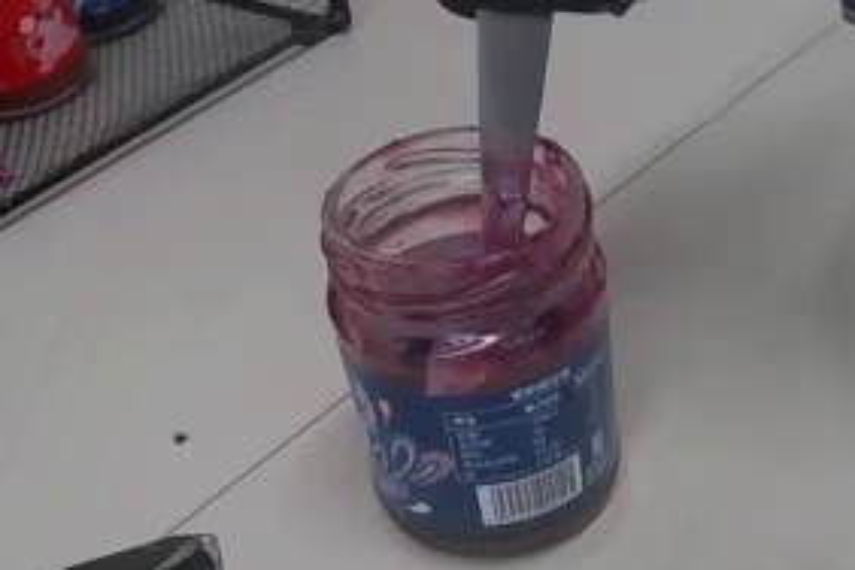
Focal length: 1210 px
In the real scene, the jam at x=474, y=310 and the spoon at x=510, y=113 are separated by 4.2 centimeters, point to point.
The span of the jam at x=474, y=310 from edge to edge is 5.3 centimeters.
Physically, the jam at x=474, y=310 is about 9.0 centimeters in length.
Measured from the camera, the jam at x=474, y=310 is 22.4 centimeters away.
